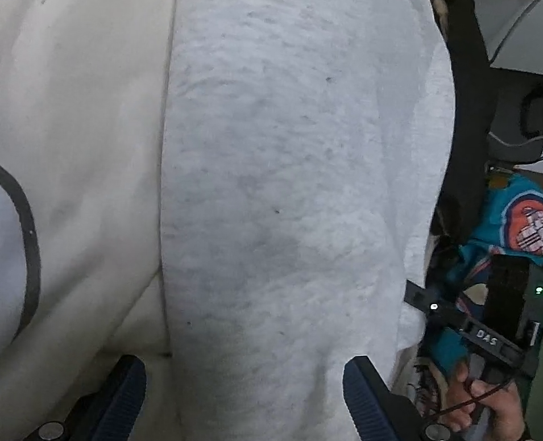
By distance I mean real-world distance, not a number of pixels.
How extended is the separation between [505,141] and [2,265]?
101.9 centimetres

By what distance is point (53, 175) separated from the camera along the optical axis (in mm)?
69

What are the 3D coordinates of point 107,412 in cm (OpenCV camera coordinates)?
(-4.1, 4.7, 7.1)

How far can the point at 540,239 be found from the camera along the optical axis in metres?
0.444

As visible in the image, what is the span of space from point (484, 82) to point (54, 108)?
0.503 meters

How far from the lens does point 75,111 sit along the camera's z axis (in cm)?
7.2

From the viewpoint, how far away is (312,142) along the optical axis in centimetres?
12.3

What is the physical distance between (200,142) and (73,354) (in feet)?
0.231

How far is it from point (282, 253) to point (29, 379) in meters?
0.089

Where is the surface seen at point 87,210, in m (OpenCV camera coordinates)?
(-0.044, -0.004, 0.077)

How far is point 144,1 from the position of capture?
0.082 metres

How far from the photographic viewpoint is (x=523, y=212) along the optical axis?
0.469 metres

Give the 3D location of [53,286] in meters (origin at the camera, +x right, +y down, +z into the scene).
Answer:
(-0.052, 0.014, 0.070)

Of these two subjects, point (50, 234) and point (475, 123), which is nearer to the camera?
point (50, 234)

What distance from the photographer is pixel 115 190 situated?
3.27 inches

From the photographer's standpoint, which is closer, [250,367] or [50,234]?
[50,234]

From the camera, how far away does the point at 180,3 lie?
92 mm

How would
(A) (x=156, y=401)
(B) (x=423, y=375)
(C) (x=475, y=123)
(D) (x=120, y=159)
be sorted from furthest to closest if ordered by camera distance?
(B) (x=423, y=375), (C) (x=475, y=123), (A) (x=156, y=401), (D) (x=120, y=159)

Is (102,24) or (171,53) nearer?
(102,24)

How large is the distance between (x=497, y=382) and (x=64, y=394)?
0.353m

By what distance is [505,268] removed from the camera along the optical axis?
270 millimetres

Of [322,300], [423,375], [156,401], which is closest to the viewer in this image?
[156,401]

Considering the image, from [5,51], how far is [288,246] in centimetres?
10.4
